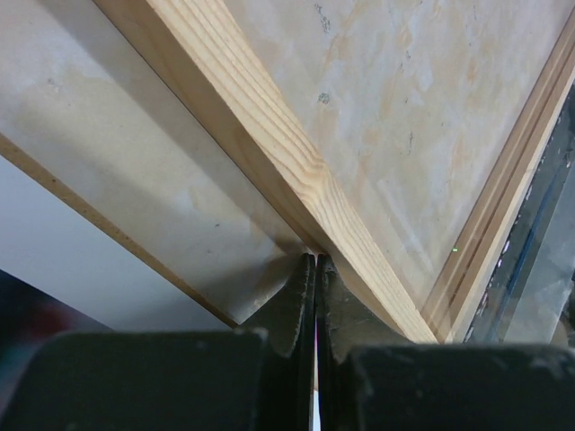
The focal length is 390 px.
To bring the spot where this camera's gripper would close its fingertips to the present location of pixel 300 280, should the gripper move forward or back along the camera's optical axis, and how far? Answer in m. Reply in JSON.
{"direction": "back", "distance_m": 0.034}

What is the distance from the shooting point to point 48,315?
0.088 meters

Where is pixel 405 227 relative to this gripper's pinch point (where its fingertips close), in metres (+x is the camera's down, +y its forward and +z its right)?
(-0.013, 0.058, 0.053)

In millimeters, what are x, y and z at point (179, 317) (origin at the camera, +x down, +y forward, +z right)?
(29, 113, -31)

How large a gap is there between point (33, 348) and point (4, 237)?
0.086 ft

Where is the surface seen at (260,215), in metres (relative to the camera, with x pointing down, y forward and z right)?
(0.000, 0.131, -0.009)

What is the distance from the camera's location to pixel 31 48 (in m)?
0.078

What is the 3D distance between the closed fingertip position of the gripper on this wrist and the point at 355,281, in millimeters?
18

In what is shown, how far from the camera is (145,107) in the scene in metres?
0.096

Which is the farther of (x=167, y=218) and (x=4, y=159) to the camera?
(x=167, y=218)

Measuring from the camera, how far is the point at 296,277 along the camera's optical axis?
4.63 inches

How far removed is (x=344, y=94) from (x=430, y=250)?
0.432 feet

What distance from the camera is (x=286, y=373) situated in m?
0.043

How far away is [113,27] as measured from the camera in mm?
87

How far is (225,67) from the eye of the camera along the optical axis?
0.285 ft

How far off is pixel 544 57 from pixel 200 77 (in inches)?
13.43

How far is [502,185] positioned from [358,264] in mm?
201

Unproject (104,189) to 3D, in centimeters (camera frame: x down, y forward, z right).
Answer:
(-0.6, 9.4, -4.3)

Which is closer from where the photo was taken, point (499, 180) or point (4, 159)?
point (4, 159)

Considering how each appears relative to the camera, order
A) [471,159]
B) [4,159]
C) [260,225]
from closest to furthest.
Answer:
1. [4,159]
2. [260,225]
3. [471,159]

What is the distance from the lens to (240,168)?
0.392ft

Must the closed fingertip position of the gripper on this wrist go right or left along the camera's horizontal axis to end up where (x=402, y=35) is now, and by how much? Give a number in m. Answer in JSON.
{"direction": "right", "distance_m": 0.038}

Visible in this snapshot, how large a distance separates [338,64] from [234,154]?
0.057m

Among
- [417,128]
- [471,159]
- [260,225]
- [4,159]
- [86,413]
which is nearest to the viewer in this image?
[86,413]

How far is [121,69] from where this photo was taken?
0.297ft
